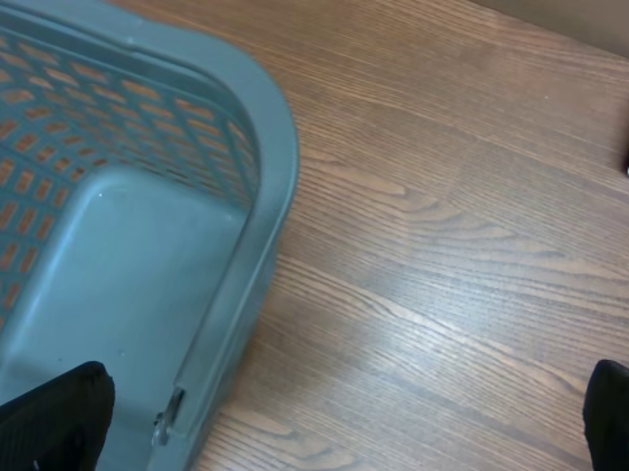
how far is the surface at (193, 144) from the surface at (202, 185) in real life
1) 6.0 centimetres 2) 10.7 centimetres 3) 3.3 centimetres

2

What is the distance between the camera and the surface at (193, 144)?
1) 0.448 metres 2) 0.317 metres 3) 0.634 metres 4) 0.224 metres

2

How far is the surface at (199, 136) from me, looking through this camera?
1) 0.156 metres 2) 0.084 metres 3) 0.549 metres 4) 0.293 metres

4

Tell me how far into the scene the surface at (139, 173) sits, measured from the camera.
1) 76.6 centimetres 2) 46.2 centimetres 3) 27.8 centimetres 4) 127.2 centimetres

2

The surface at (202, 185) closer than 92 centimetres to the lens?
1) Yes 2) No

1

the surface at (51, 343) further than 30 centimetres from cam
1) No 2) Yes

2

